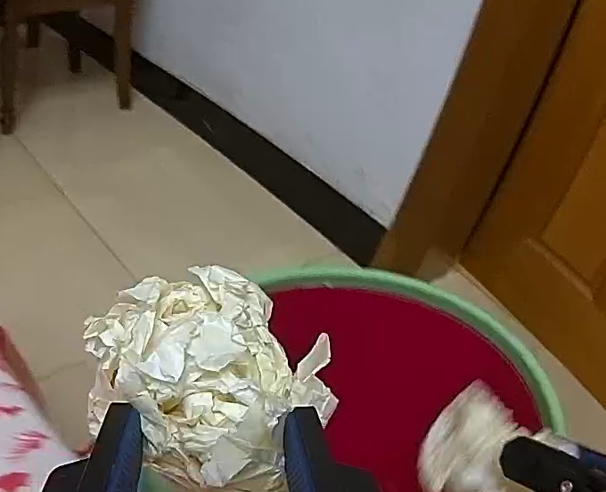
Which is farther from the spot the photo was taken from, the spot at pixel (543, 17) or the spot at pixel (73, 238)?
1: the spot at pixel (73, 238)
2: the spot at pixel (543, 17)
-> 1
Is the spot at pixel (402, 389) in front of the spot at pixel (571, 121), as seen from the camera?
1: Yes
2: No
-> 1
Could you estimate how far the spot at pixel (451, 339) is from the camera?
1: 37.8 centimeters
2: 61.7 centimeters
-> 1
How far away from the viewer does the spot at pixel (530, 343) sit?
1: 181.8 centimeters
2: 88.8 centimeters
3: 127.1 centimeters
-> 3
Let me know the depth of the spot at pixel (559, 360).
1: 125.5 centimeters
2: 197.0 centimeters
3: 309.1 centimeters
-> 1
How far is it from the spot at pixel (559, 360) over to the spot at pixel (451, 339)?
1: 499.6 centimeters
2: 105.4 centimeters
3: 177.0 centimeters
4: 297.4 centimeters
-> 2
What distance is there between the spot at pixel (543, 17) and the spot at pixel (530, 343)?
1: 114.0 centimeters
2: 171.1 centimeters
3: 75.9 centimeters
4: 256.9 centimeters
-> 3
